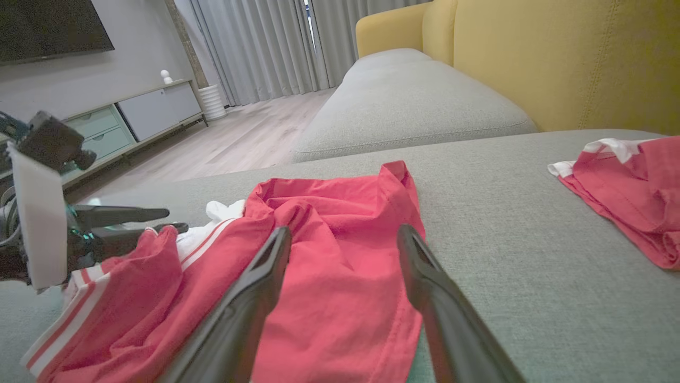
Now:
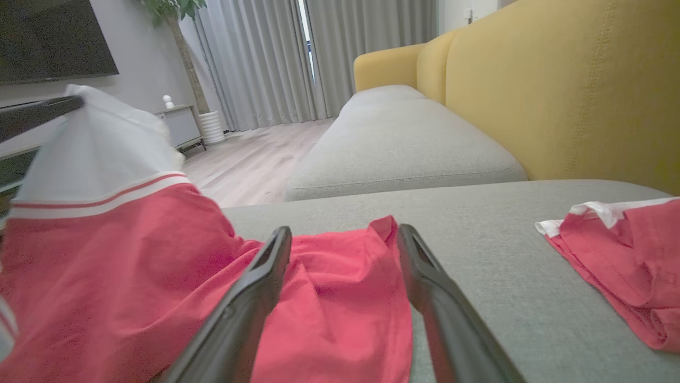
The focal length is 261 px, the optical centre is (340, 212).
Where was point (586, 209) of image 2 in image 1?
[600, 147]
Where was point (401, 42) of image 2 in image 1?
[405, 3]
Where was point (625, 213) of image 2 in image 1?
[640, 146]
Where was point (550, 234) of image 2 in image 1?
[563, 174]
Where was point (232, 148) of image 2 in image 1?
[234, 122]
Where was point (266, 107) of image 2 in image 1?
[266, 78]
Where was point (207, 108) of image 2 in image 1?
[206, 82]
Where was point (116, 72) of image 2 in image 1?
[111, 48]
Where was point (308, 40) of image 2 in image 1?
[307, 5]
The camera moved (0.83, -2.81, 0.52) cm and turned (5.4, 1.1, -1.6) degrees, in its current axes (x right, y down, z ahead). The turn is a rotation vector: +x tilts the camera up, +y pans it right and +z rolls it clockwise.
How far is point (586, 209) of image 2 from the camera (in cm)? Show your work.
Match in image 1: (600, 147)
Lens distortion: too large to triangulate
Depth ≈ 22.5 cm
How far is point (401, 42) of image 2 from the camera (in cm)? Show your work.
Match in image 1: (405, 3)
Lens distortion: small
Without the rotation = (405, 3) rotated by (-5.4, -1.1, 1.6) degrees = (401, 43)
Parallax in y = 43 − 42 = 1 px, too small to triangulate
Depth ≈ 304.0 cm
